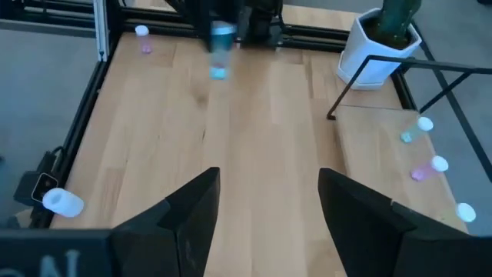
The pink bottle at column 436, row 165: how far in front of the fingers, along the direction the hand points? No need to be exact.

Approximately 28 centimetres.

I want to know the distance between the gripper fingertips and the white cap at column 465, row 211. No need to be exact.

Approximately 44 centimetres.

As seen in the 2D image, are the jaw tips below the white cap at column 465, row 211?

No.

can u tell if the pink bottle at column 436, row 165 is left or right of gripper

Right.

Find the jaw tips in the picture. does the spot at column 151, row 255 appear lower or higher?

Lower.

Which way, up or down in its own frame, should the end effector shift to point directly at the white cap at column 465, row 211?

Down.

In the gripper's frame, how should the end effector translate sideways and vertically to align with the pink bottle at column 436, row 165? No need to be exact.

Right: 31 centimetres; down: 14 centimetres.

